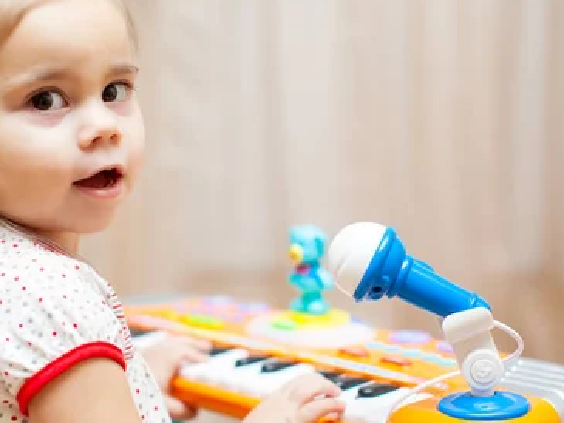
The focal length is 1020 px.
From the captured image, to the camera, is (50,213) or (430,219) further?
(430,219)

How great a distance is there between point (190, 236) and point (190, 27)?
381 millimetres

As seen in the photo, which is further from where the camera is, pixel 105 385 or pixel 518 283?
pixel 518 283

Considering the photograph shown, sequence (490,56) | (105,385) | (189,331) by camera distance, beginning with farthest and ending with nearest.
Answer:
1. (490,56)
2. (189,331)
3. (105,385)

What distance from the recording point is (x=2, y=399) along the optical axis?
2.14ft

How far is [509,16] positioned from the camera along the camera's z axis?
69.4 inches

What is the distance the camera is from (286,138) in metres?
1.81

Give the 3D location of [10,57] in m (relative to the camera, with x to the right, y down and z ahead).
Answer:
(-0.18, -0.10, 0.66)

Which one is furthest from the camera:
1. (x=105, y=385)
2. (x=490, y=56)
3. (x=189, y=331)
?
(x=490, y=56)

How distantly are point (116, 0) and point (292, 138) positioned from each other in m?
1.12

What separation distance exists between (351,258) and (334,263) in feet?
0.05

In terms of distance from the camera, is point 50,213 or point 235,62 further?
point 235,62

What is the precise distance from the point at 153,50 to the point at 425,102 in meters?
0.48

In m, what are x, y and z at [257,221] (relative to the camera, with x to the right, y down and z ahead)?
(-0.05, 0.02, 1.86)

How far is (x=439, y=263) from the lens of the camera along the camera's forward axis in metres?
1.81

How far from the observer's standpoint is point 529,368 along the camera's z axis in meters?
0.82

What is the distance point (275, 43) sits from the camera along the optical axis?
5.87ft

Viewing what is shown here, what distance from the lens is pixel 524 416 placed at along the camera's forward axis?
0.70 meters

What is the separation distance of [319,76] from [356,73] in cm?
8

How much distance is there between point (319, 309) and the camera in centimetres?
101

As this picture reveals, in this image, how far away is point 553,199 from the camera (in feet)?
5.99

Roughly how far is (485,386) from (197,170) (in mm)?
1164

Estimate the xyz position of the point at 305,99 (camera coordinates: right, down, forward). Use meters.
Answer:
(0.04, -0.20, 1.84)
